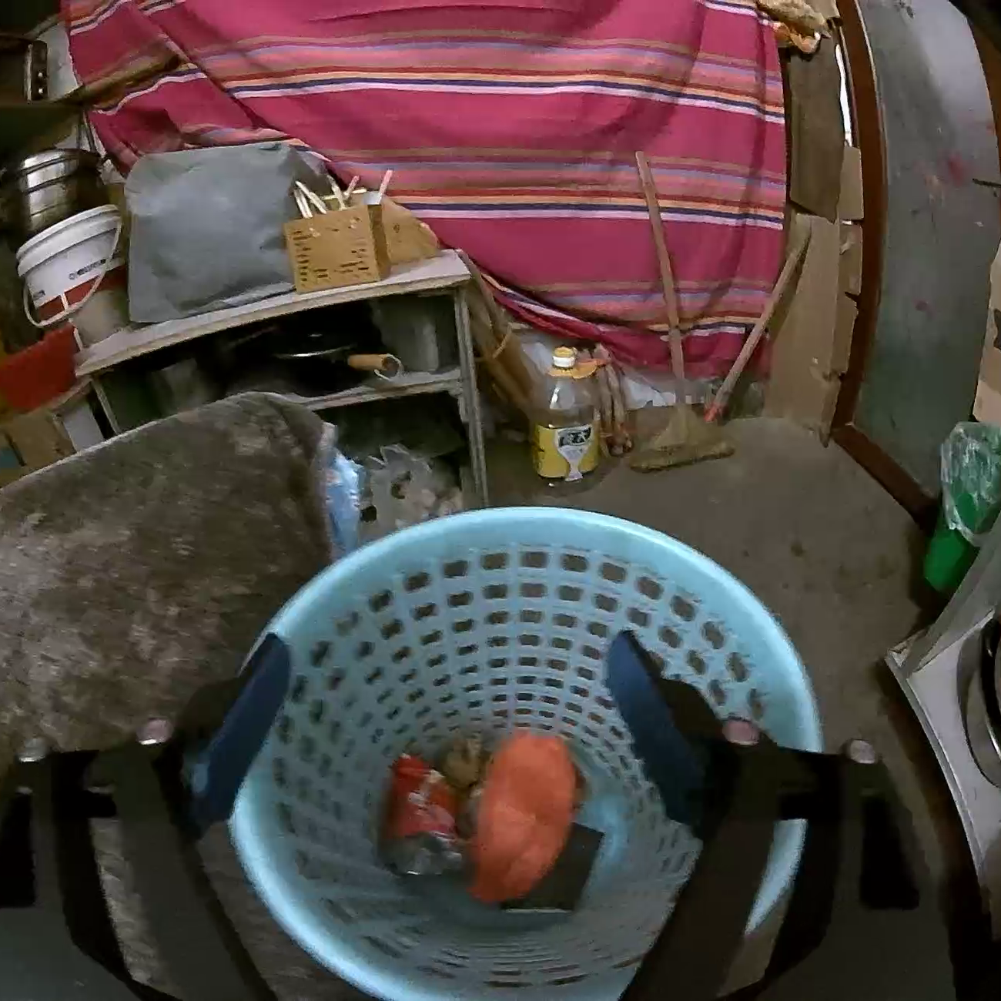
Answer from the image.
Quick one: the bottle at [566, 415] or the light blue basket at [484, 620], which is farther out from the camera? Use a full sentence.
Of the light blue basket at [484, 620] and the bottle at [566, 415], the more remote from the camera is the bottle.
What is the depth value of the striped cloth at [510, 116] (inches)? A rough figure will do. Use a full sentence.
The striped cloth at [510, 116] is at a depth of 32 inches.
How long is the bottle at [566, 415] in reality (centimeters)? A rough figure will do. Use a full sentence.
Lengthwise, the bottle at [566, 415] comes in at around 31 centimeters.
